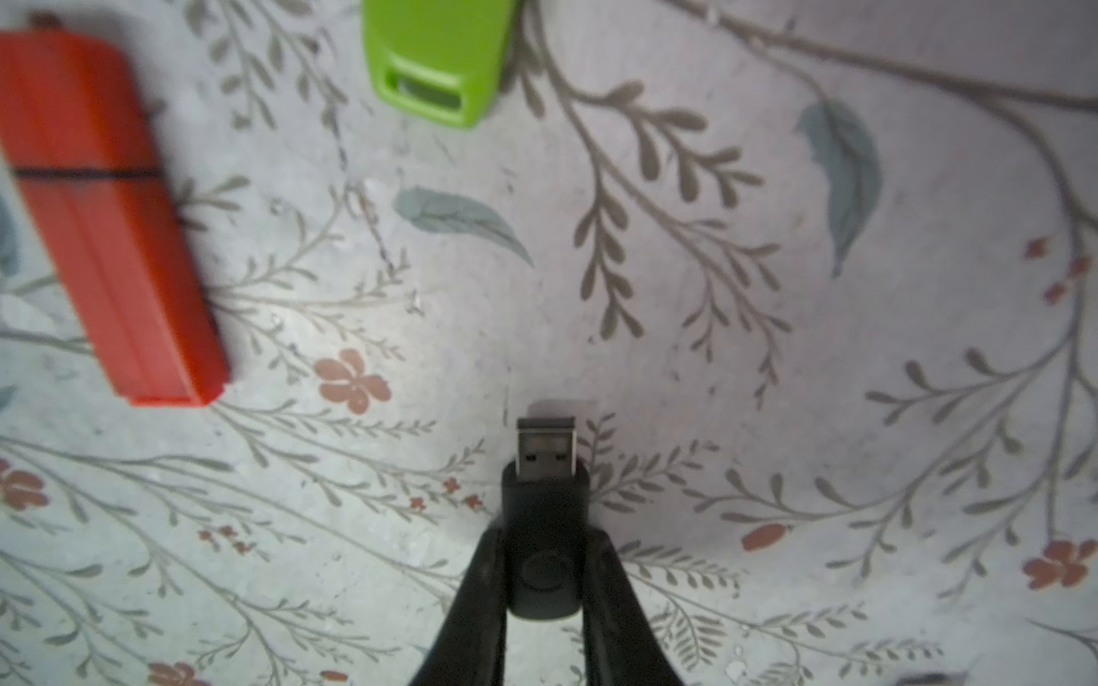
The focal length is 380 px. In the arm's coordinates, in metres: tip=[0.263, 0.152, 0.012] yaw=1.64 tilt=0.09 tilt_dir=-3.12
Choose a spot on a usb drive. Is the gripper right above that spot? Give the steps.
Usb drive: pixel (544, 504)
Where the gripper would land: (546, 555)
Error right in the picture ≈ -0.001 m
Error up in the picture ≈ 0.018 m
Picture right, in the arm's axes = (cos(yaw), sin(yaw)) = (cos(1.64), sin(1.64)) = (-0.069, 0.998)
Picture up, in the arm's axes = (-sin(yaw), cos(yaw)) = (-0.998, -0.069)
Move = error right * picture right + error up * picture up = -0.001 * (-0.069, 0.998) + 0.018 * (-0.998, -0.069) = (-0.018, -0.002) m
Goal = tip + move = (0.263, 0.152) + (-0.018, -0.002) = (0.245, 0.150) m
Distance to move = sqrt((-0.018)^2 + (-0.002)^2) = 0.018 m
Lined up (within 0.02 m)? 0.018 < 0.02, so yes
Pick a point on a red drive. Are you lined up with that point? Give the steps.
Red drive: pixel (107, 218)
Where the gripper would land: (546, 555)
Error right in the picture ≈ -0.068 m
Error up in the picture ≈ 0.075 m
Picture right, in the arm's axes = (cos(yaw), sin(yaw)) = (cos(1.64), sin(1.64)) = (-0.069, 0.998)
Picture up, in the arm's axes = (-sin(yaw), cos(yaw)) = (-0.998, -0.069)
Move = error right * picture right + error up * picture up = -0.068 * (-0.069, 0.998) + 0.075 * (-0.998, -0.069) = (-0.070, -0.073) m
Goal = tip + move = (0.263, 0.152) + (-0.070, -0.073) = (0.193, 0.079) m
Distance to move = sqrt((-0.070)^2 + (-0.073)^2) = 0.101 m
Lined up (within 0.02 m)? 0.101 >= 0.02, so no
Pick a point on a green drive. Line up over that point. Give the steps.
Green drive: pixel (438, 58)
Where the gripper would land: (546, 555)
Error right in the picture ≈ -0.016 m
Error up in the picture ≈ 0.094 m
Picture right, in the arm's axes = (cos(yaw), sin(yaw)) = (cos(1.64), sin(1.64)) = (-0.069, 0.998)
Picture up, in the arm's axes = (-sin(yaw), cos(yaw)) = (-0.998, -0.069)
Move = error right * picture right + error up * picture up = -0.016 * (-0.069, 0.998) + 0.094 * (-0.998, -0.069) = (-0.093, -0.022) m
Goal = tip + move = (0.263, 0.152) + (-0.093, -0.022) = (0.170, 0.130) m
Distance to move = sqrt((-0.093)^2 + (-0.022)^2) = 0.096 m
Lined up before the move (within 0.02 m)? 0.096 >= 0.02, so no
